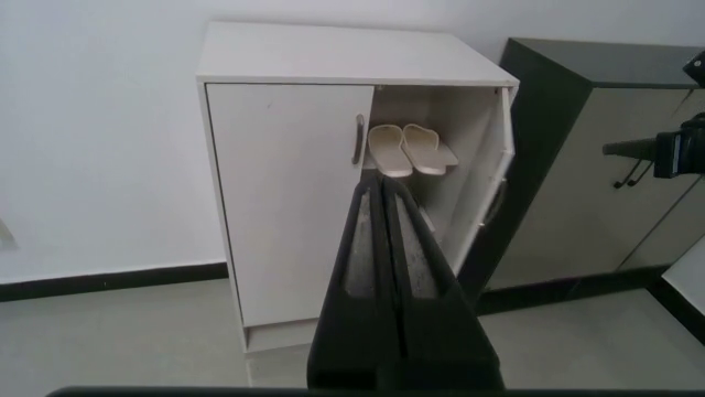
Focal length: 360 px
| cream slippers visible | Yes |
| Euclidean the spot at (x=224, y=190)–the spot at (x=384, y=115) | 49 cm |
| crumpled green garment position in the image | Not in view |
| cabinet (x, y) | (x=353, y=50) |
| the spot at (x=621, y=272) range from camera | 132 cm |
